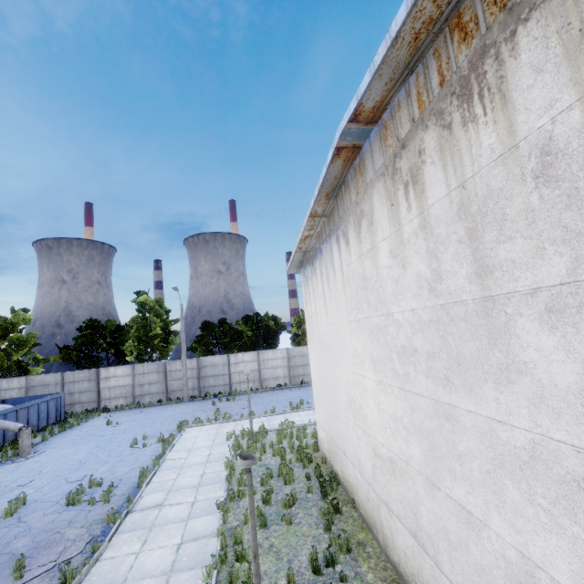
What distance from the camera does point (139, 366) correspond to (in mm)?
27203

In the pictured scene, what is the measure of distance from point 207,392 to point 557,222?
29098mm

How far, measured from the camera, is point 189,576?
258 inches

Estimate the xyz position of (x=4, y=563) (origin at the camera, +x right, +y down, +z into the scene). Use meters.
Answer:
(-7.46, 7.04, 7.57)

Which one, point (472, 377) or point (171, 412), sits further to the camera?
point (171, 412)

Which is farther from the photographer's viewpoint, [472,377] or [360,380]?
[360,380]

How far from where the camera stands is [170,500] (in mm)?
9734

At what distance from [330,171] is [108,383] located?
2880cm

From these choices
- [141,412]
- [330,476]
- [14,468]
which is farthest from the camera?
[141,412]

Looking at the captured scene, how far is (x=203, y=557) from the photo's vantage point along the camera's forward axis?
7.05 m

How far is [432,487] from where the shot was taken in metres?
4.58

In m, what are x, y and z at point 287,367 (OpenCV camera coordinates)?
(-0.41, 7.54, 29.23)

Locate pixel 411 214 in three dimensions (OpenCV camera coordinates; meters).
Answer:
(1.87, -1.21, 4.58)

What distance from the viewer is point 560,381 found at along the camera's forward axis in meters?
2.56

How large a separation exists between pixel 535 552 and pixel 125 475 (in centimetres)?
1404

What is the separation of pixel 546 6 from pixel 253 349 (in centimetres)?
3304

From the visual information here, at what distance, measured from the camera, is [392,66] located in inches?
161

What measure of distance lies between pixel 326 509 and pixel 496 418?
6.82 meters

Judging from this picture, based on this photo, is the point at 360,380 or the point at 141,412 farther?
the point at 141,412

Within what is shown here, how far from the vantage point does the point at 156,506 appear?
946 centimetres

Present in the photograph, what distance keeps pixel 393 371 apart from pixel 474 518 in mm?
2298

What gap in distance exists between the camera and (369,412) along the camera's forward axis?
22.4ft

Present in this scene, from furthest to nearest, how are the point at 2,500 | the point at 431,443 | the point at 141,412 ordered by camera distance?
the point at 141,412, the point at 2,500, the point at 431,443
